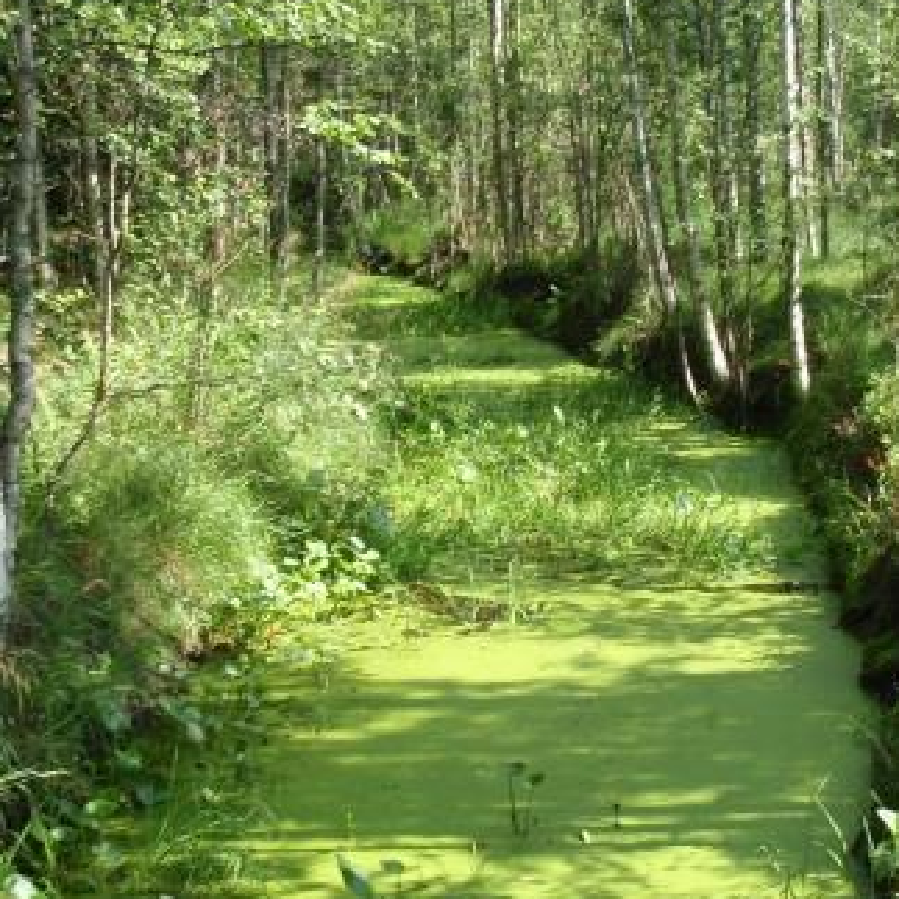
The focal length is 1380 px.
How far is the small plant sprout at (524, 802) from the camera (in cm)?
457.0
